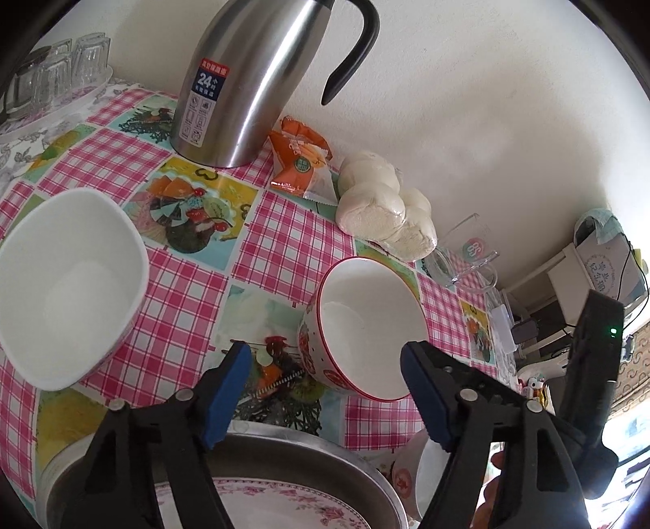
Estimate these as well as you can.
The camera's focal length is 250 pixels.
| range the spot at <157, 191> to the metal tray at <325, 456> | 25.2 centimeters |
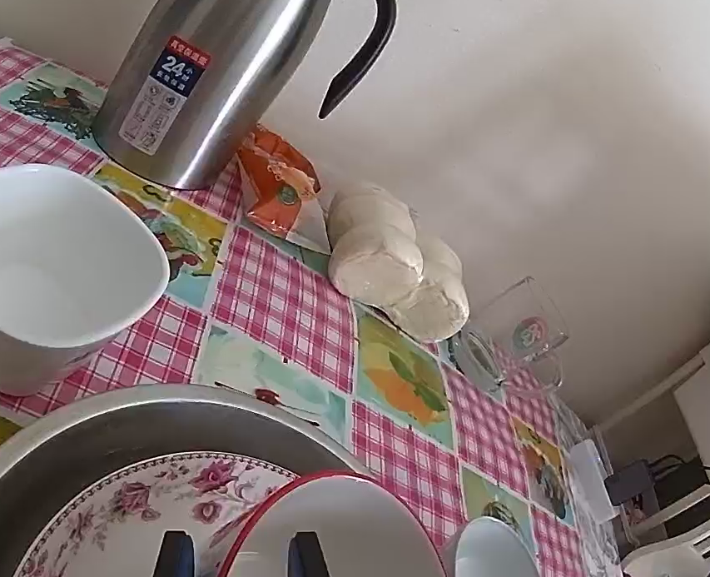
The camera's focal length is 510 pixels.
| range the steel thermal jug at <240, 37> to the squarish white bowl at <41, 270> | 22.0 centimeters |
